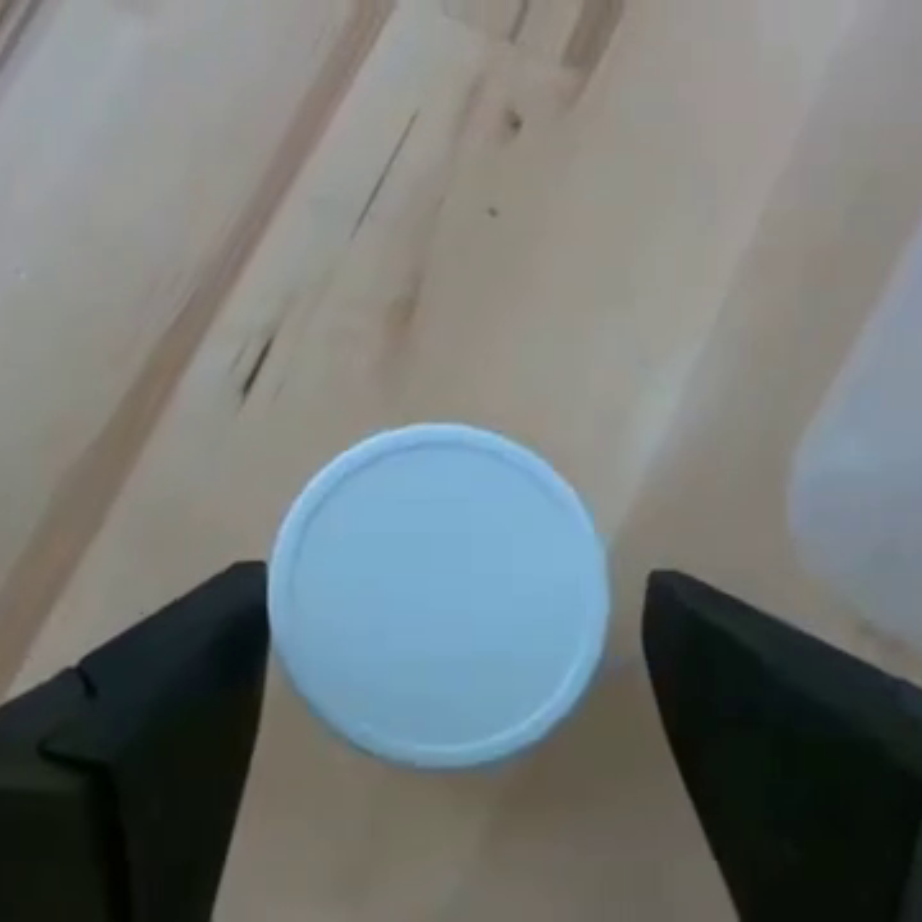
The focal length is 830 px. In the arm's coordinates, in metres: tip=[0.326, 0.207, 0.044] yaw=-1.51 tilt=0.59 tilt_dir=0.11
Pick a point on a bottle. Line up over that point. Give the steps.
Bottle: pixel (441, 595)
Where the gripper would land: (471, 613)
Gap right in the picture ≈ -0.005 m
Gap up in the picture ≈ 0.000 m
Picture right, in the arm's axes = (cos(yaw), sin(yaw)) = (cos(-1.51), sin(-1.51)) = (0.061, -0.998)
Picture up, in the arm's axes = (-sin(yaw), cos(yaw)) = (0.998, 0.061)
Move = gap right * picture right + gap up * picture up = -0.005 * (0.061, -0.998) + 0.000 * (0.998, 0.061) = (0.000, 0.005) m
New position = tip + move = (0.326, 0.207) + (0.000, 0.005) = (0.326, 0.212) m
Length of the move = sqrt(0.000^2 + 0.005^2) = 0.005 m
Lined up before the move (within 0.02 m)? 0.005 < 0.02, so yes
